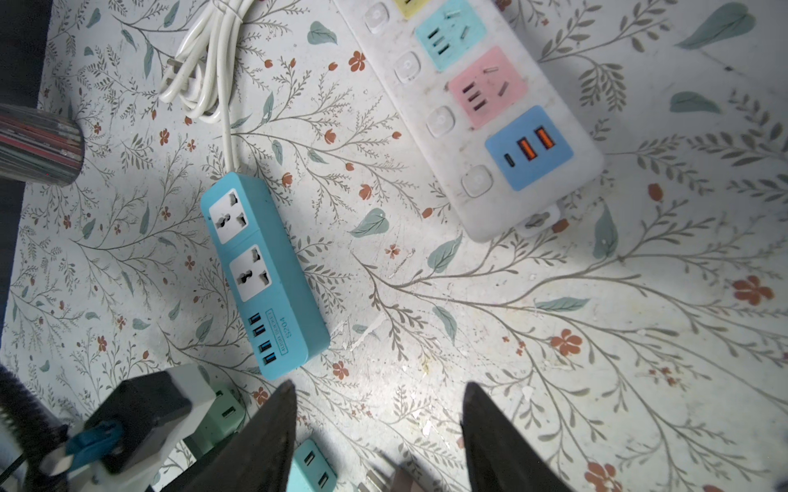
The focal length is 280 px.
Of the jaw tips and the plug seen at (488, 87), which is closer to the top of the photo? the plug seen at (488, 87)
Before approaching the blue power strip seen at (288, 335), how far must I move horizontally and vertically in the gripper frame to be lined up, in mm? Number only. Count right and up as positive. -66, -67
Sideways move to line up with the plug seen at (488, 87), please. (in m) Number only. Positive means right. 0.067
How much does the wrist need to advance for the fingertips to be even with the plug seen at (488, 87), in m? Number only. 0.122
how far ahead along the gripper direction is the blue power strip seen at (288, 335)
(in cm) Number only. 9.5
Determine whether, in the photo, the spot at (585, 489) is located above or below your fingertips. below
